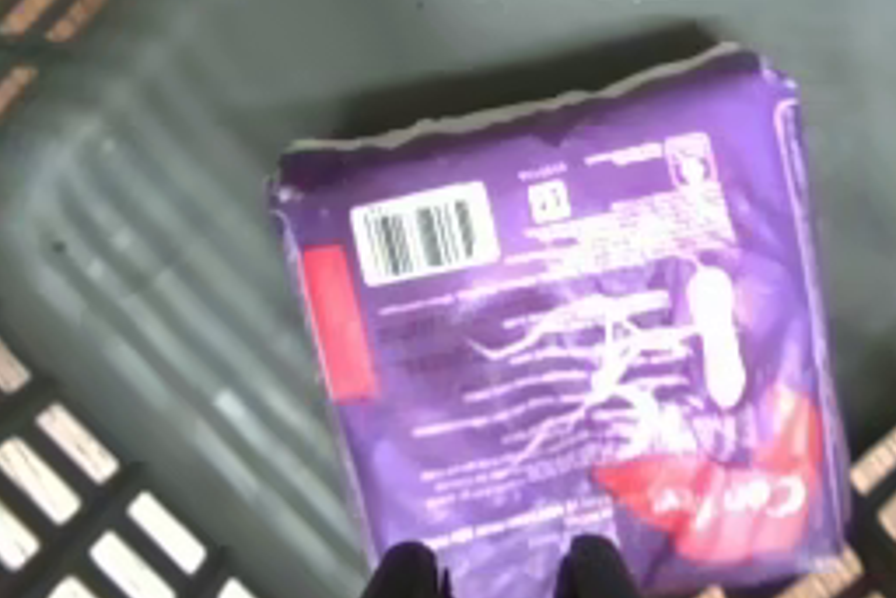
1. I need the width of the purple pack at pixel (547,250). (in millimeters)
116 millimeters
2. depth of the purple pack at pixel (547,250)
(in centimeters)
26.2 centimeters
